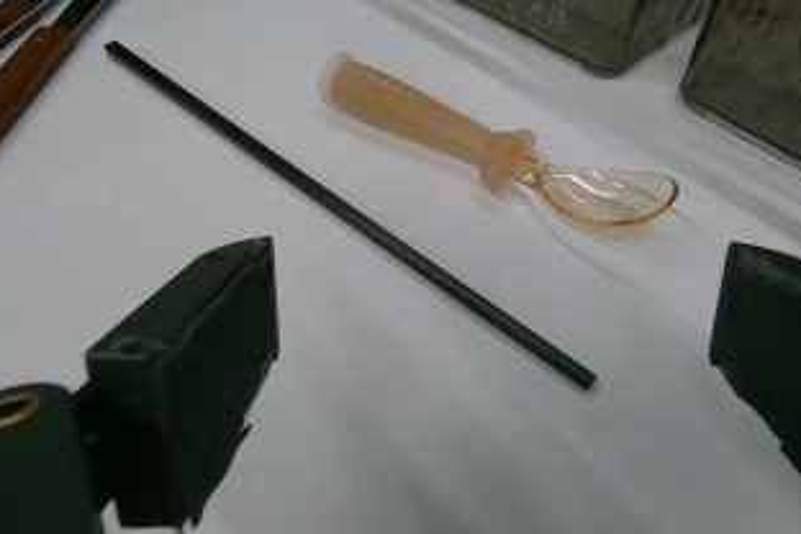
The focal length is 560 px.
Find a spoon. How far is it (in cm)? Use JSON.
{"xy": [604, 196], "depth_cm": 18.1}
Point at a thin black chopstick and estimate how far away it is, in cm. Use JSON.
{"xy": [229, 129], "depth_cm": 20.5}
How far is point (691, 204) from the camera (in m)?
0.179
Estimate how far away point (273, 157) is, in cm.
19.5
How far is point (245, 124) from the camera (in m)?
0.210
